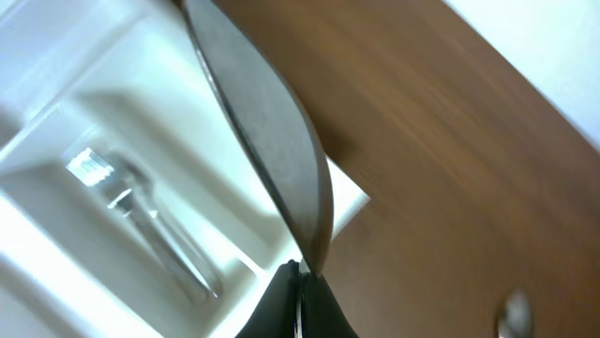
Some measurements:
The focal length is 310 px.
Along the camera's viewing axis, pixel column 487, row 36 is 343mm out.
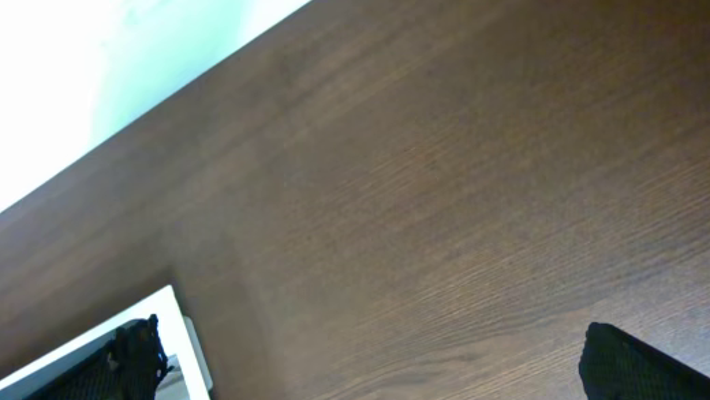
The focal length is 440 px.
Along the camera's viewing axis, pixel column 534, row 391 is 375mm out.
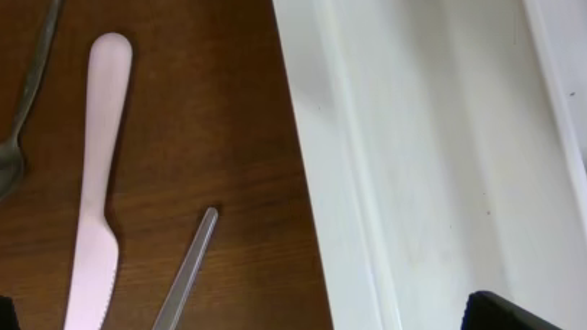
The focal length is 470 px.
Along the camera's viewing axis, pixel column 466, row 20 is 228mm out.
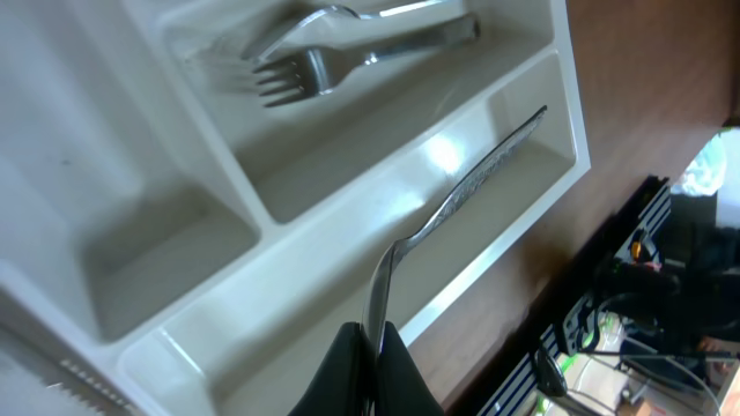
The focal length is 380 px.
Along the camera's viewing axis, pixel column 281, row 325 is 238mm out.
